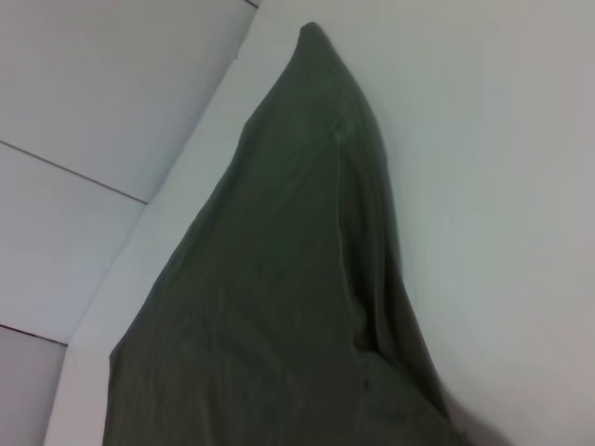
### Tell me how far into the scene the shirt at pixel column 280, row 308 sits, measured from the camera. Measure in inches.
Approx. 16.4 inches

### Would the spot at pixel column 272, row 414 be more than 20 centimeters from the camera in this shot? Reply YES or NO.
YES

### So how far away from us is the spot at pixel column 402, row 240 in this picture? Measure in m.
Approx. 0.318 meters

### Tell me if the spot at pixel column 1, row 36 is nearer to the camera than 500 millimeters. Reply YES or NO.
NO

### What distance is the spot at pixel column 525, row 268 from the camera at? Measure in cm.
Approx. 23.8 centimeters

